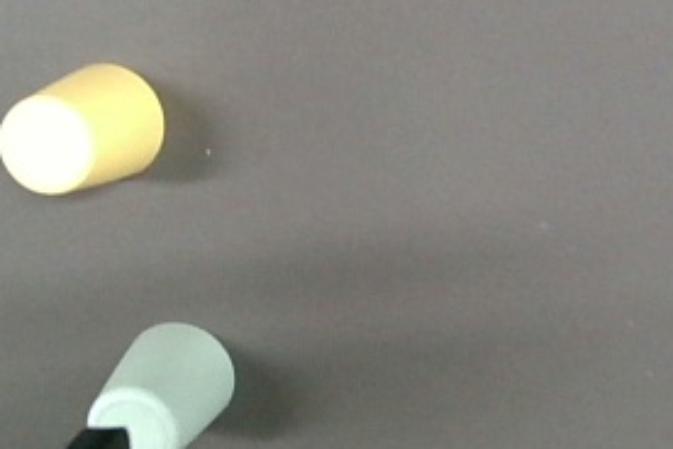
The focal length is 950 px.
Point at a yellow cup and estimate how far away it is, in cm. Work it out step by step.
Location: (91, 130)
Edges: (1, 157), (160, 104)
Apparent size = √((160 − 1)² + (157 − 104)²) = 168 px
True size ≈ 10.3 cm
Distance = focal length × true size / apparent size = 950 × 10.3 / 168 = 58.2 cm
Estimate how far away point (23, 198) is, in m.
0.63
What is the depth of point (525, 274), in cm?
62.0
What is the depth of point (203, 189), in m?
0.62
